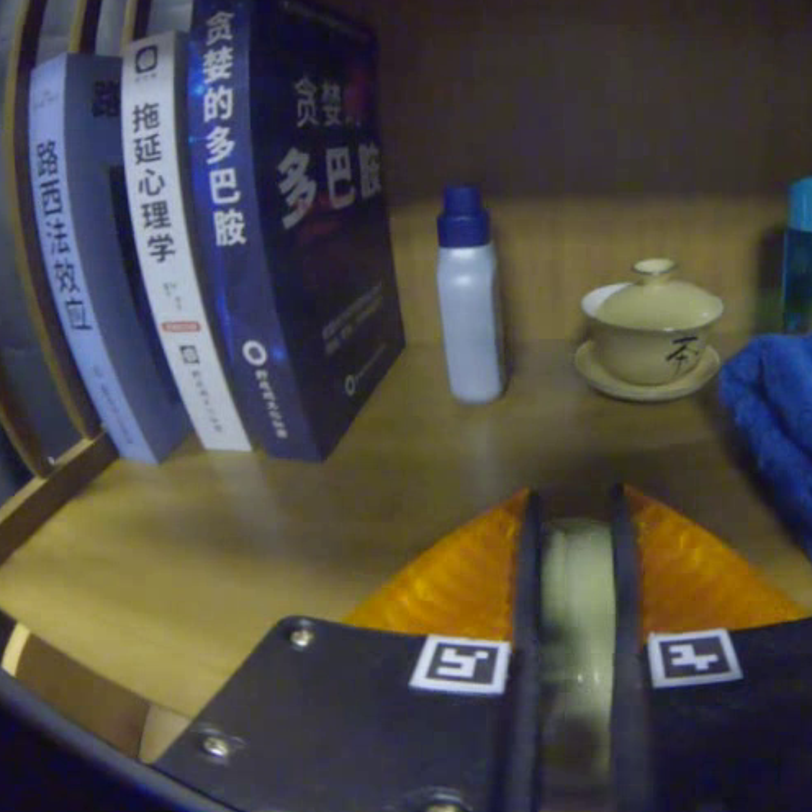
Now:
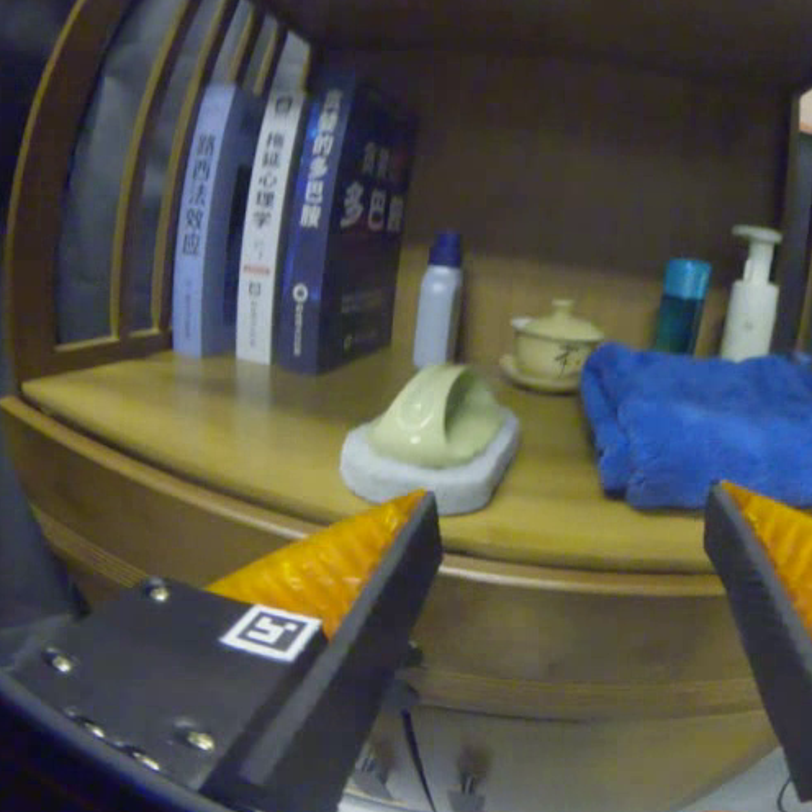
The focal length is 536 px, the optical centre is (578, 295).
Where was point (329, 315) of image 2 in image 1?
[310, 366]
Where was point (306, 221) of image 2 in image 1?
[227, 238]
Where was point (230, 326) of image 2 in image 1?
[177, 407]
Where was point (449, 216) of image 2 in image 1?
[450, 155]
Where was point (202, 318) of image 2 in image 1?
[134, 412]
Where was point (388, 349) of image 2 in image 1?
[410, 364]
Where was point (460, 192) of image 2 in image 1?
[454, 119]
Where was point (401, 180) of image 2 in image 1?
[366, 118]
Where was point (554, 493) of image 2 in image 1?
hidden
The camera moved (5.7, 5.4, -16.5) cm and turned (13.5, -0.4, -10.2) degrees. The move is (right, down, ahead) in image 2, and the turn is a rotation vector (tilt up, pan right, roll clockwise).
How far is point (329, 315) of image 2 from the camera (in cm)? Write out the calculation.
Same point in image 1: (310, 366)
Lens distortion: too large to triangulate
Estimated depth ~ 39.5 cm
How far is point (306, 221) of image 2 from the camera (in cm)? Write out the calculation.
Same point in image 1: (227, 238)
Lens distortion: too large to triangulate
Estimated depth ~ 36.8 cm
